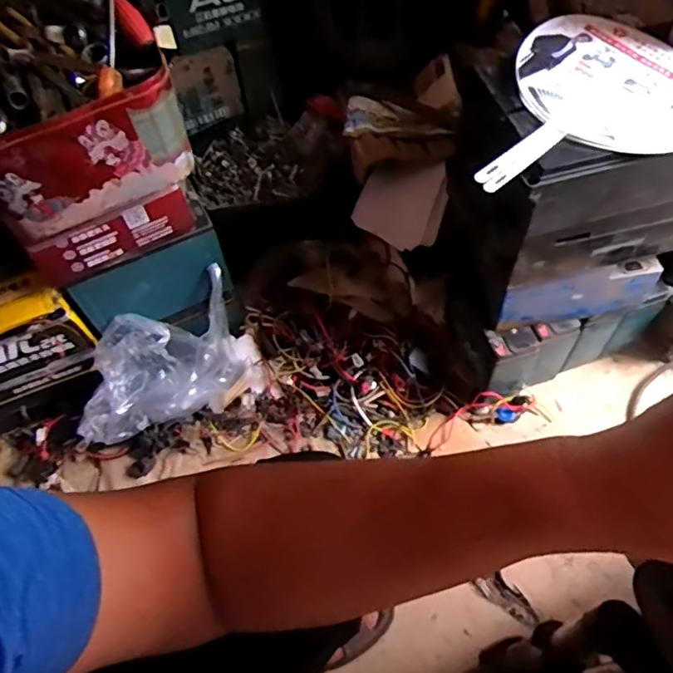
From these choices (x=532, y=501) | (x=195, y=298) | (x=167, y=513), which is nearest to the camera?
(x=532, y=501)

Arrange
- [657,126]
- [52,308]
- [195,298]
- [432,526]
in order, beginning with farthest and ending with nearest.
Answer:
[195,298] → [52,308] → [657,126] → [432,526]

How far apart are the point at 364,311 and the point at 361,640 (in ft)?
1.667

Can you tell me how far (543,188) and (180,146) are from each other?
40.3cm

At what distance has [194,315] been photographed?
93.7 centimetres

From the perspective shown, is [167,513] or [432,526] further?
[167,513]

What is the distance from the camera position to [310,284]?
99.1cm

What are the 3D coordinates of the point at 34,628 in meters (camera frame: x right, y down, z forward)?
(-0.125, 0.121, 0.238)

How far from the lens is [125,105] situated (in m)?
0.582

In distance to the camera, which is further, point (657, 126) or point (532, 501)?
point (657, 126)

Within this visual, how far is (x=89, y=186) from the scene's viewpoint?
622mm

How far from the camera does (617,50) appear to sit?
669mm

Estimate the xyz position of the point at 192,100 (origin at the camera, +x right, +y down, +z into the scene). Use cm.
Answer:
(-25.5, -41.9, 101.7)

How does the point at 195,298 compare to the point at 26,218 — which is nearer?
the point at 26,218

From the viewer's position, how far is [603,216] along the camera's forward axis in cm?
67.9

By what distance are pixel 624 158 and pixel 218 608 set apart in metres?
0.573

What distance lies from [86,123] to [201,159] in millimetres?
471

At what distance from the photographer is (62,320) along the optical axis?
0.826 meters

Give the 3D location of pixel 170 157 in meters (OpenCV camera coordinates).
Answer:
(-0.187, -0.203, 0.650)

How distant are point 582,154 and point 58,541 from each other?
1.919 feet

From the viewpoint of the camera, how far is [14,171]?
1.909 ft

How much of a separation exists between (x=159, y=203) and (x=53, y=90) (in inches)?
6.57

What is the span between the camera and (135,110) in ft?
1.948
